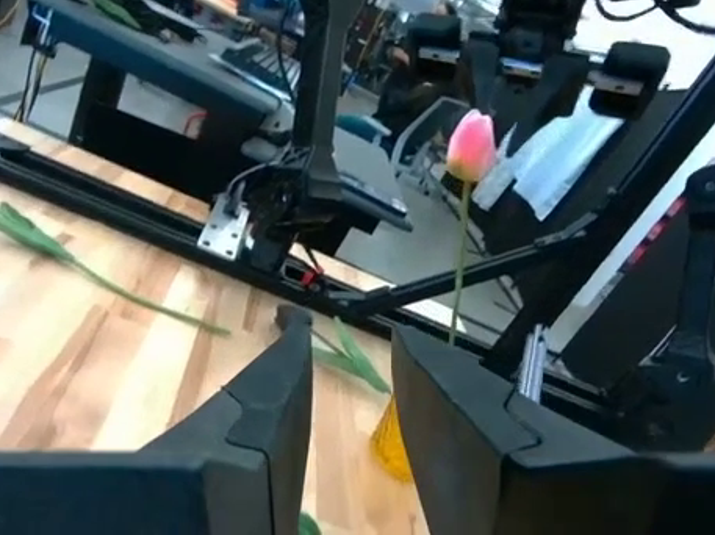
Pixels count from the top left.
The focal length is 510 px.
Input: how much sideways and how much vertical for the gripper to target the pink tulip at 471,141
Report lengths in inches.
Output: 4.0 in to the right and 0.5 in up, then it's aligned.
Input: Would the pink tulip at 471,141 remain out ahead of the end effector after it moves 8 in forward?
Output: Yes
